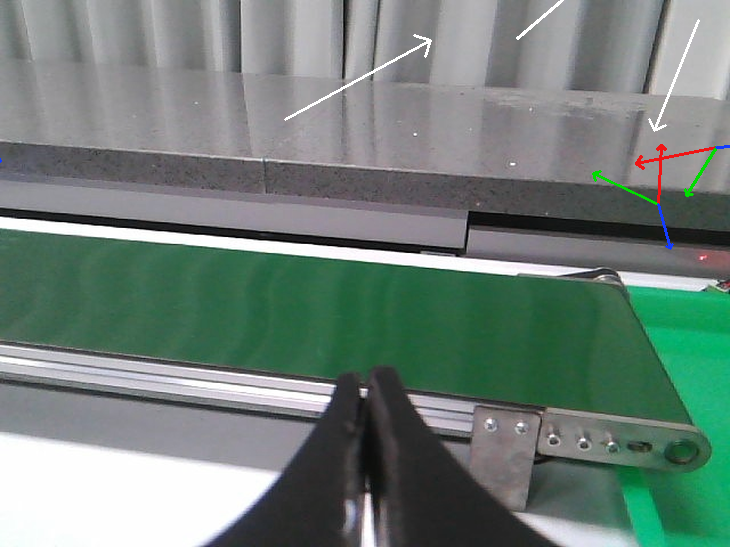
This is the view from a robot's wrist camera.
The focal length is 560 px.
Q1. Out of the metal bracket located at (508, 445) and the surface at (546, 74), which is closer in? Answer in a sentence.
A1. Checking the metal bracket located at (508, 445) against the surface at (546, 74), the one with less depth is the metal bracket located at (508, 445).

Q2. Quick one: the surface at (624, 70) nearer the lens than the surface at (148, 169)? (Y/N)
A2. N

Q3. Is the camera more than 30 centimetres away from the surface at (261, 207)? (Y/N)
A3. Y

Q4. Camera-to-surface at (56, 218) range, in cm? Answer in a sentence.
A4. Along the camera's viewing axis, the surface at (56, 218) is 69 centimetres out.

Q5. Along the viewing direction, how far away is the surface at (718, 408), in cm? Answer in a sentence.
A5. The surface at (718, 408) has a depth from the camera of 40 centimetres.

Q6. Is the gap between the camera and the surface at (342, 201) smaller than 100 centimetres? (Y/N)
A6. Y

